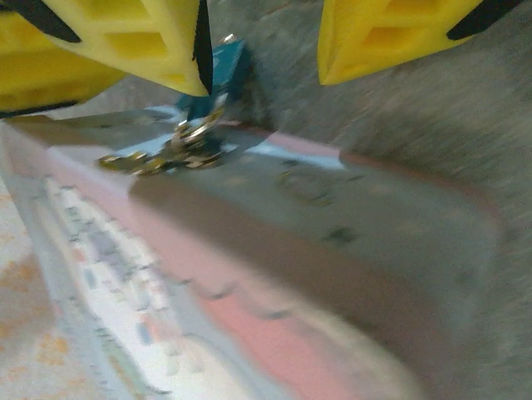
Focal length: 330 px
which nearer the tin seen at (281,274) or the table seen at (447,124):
The tin.
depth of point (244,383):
2.4 in.
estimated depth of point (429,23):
2.4 in.
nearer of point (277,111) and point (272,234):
Point (272,234).
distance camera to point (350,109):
4.3 in.
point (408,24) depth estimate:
2.4 in.
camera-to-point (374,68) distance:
3.1 in.
